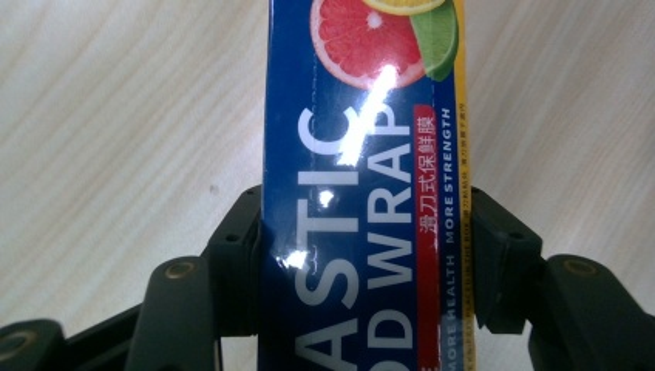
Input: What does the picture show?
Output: A blue box of plastic food wrap sits between two black gripper fingers above a light wood-grain surface.
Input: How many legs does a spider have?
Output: Eight legs.
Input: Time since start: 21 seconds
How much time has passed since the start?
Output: 21 seconds have passed since the start.
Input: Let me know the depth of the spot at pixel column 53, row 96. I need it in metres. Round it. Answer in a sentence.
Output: It's about 0.12 meters away.
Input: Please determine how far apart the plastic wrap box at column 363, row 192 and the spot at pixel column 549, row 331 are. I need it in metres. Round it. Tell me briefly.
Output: roughly 0.04 meters
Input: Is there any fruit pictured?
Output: Yes, citrus fruit.
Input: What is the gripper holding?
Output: The gripper is holding a blue box of food wrap.
